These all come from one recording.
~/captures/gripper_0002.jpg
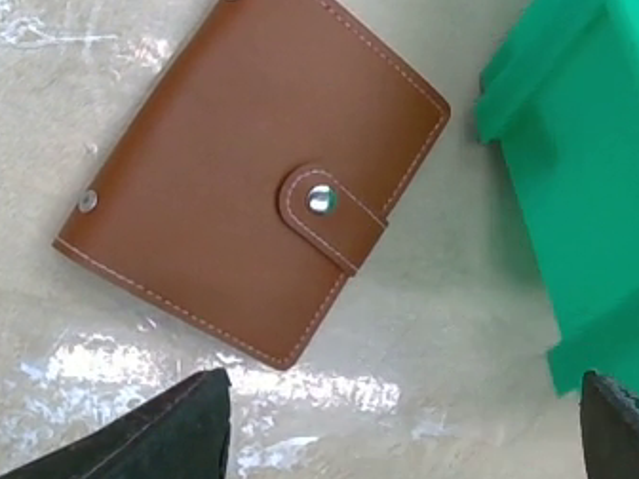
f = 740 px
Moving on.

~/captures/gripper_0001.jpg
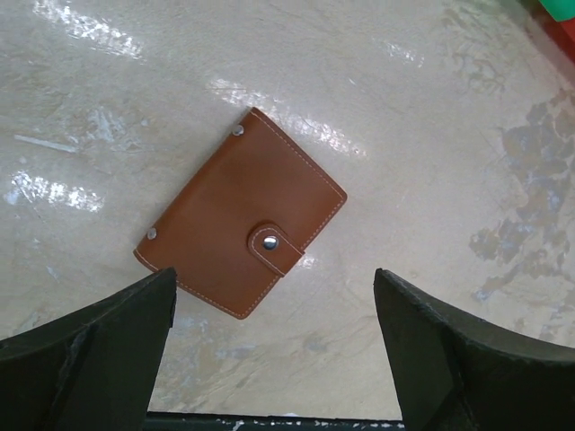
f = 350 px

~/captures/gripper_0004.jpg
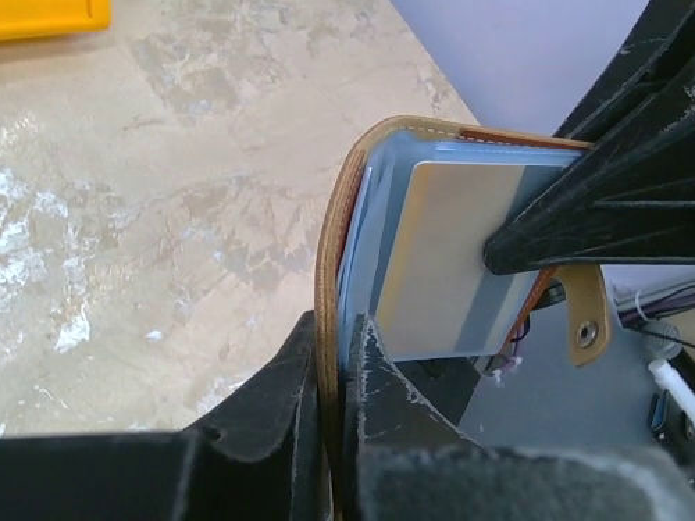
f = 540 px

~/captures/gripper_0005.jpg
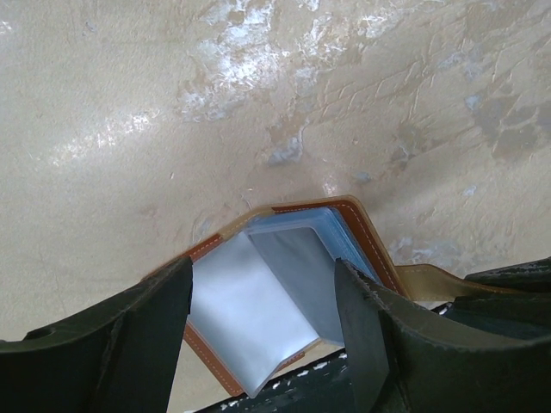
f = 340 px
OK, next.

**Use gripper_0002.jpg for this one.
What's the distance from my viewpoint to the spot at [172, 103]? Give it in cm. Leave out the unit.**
21.7

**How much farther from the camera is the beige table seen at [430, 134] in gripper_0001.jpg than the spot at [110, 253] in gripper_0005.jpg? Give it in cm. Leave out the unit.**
4.3

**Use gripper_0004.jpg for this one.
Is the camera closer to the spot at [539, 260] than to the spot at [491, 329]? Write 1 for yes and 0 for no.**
1

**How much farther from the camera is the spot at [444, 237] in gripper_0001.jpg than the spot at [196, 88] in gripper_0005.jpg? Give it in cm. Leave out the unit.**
9.8

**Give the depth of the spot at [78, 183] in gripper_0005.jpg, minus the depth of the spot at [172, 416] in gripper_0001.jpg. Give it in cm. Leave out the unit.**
-6.1

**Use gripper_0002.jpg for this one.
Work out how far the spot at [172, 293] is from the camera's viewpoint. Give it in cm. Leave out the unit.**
22.2

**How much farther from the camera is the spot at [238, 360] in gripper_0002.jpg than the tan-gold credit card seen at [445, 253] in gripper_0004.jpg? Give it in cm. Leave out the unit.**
8.0

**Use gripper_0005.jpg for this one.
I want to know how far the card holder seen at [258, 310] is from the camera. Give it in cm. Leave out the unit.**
20.6

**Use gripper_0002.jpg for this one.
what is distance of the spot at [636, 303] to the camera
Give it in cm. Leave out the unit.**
19.0

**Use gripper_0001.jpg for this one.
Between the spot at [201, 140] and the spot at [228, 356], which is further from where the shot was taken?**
spot at [228, 356]

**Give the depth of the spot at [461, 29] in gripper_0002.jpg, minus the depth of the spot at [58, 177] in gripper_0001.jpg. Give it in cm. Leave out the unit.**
8.1

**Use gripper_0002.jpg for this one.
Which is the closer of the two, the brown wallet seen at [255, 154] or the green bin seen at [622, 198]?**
green bin

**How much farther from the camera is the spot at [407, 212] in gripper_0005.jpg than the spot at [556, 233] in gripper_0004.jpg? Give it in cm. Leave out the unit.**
4.0

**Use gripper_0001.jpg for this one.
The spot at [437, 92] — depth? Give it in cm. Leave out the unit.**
23.1

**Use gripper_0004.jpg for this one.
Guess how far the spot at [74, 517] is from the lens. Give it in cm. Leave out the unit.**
3.1

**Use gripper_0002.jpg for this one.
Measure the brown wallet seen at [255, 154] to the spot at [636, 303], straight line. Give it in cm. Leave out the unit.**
11.7

